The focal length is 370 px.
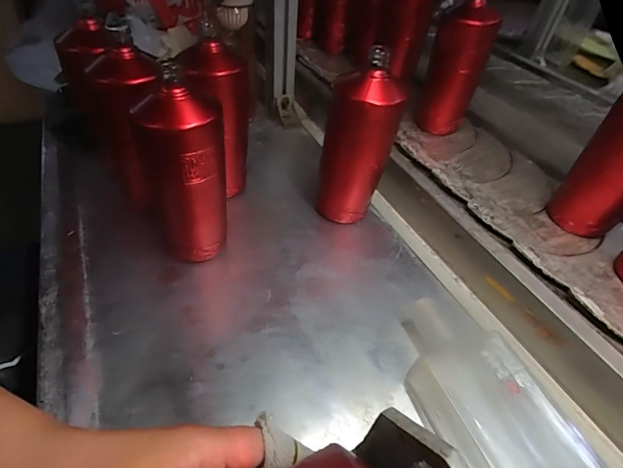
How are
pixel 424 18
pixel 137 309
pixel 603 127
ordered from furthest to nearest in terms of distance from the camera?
pixel 424 18 > pixel 603 127 > pixel 137 309

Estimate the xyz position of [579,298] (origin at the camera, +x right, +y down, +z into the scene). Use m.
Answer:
(0.285, 0.069, 0.413)

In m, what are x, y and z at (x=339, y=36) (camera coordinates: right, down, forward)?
(0.072, -0.505, 0.938)

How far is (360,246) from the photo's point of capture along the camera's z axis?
1.597ft

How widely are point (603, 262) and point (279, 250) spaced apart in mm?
397

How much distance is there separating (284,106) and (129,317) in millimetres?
487

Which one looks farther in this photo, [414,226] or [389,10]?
[389,10]

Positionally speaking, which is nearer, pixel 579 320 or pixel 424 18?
pixel 579 320

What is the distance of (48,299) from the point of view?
367 millimetres

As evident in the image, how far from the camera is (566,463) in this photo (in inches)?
11.37

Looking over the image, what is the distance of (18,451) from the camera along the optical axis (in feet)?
0.58

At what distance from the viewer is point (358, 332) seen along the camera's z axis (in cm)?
39.5

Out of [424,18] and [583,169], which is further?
[424,18]

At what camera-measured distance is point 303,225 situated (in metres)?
0.50

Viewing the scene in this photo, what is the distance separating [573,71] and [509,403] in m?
1.07

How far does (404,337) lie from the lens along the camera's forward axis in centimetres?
39.2

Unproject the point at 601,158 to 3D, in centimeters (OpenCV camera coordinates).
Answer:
(33.4, -8.8, 44.3)

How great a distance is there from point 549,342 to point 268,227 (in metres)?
0.35

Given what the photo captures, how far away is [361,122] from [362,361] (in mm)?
248

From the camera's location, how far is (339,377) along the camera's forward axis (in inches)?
14.10

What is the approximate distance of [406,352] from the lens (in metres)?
0.38

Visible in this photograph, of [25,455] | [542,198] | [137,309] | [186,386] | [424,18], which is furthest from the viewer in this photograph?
[424,18]

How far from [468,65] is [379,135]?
0.28 metres
